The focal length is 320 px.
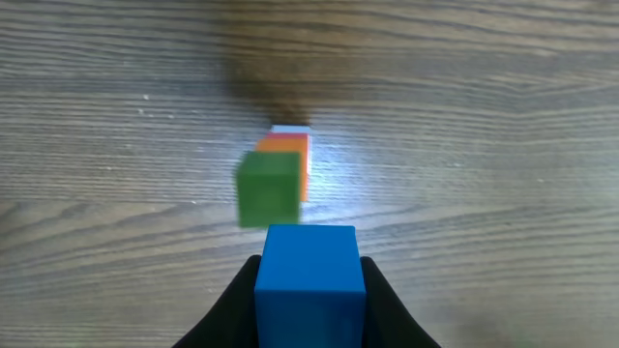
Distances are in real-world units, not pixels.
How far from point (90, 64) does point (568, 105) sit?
0.32 meters

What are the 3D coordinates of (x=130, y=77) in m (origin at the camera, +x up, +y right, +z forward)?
(0.066, -0.117, 0.207)

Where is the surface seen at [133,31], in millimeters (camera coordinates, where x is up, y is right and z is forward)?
(92, -109, 198)

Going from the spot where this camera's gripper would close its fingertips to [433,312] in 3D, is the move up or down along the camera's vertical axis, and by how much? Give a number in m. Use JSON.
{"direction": "down", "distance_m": 0.089}

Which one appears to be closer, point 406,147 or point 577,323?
point 406,147

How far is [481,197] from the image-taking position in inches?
9.44

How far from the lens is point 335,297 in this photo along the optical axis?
7.5 cm

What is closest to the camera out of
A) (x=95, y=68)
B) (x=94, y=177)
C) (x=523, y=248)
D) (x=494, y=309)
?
(x=95, y=68)

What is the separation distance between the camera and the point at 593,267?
0.864ft

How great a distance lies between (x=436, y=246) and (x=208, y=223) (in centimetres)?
18.2

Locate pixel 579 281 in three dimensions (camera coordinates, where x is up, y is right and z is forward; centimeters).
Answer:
(-8.9, 23.2, 26.8)

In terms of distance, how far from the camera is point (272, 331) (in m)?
0.06

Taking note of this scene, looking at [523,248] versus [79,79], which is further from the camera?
[523,248]

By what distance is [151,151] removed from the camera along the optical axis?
8.84 inches

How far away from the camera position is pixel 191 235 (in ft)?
0.82

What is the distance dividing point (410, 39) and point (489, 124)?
0.08m

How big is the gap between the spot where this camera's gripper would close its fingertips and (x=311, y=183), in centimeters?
13.8

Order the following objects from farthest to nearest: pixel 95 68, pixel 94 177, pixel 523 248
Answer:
pixel 523 248, pixel 94 177, pixel 95 68

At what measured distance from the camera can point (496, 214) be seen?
0.803ft

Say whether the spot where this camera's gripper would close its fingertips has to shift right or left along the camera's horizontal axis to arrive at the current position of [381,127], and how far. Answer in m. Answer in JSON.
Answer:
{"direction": "right", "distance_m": 0.051}

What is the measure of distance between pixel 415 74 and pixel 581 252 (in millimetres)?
207

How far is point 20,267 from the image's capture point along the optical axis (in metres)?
0.26

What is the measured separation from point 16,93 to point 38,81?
0.058ft

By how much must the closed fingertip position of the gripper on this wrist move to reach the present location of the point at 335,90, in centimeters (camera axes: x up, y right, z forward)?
(8.9, 1.8, 11.2)

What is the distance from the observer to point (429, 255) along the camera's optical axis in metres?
0.26

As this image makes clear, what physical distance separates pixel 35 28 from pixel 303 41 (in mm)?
167
